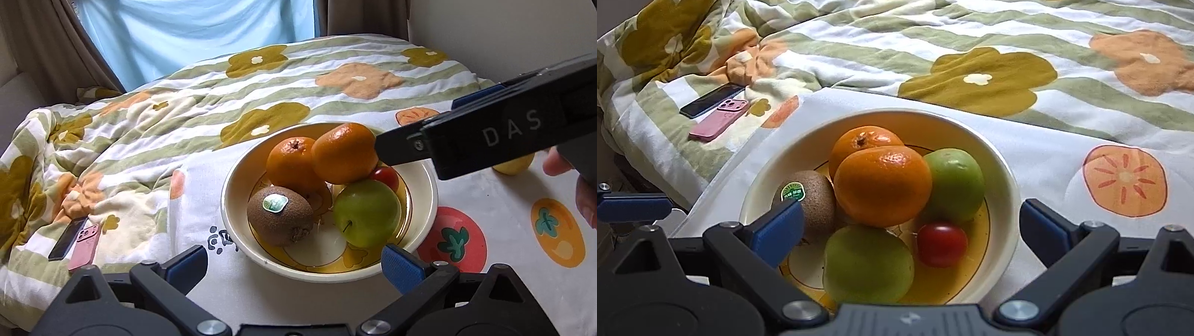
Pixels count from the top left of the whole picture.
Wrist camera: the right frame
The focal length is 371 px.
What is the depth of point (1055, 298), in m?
0.060
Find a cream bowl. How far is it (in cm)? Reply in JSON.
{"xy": [1003, 180], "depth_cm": 25.2}
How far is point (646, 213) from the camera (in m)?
0.179
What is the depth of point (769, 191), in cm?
27.7
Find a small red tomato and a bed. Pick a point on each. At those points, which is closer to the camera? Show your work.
Small red tomato: at (942, 244), depth: about 22.2 cm
Bed: at (1003, 44), depth: about 78.5 cm
Comparison: 22.2 < 78.5
Answer: small red tomato
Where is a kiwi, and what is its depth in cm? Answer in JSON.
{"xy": [811, 203], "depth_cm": 24.3}
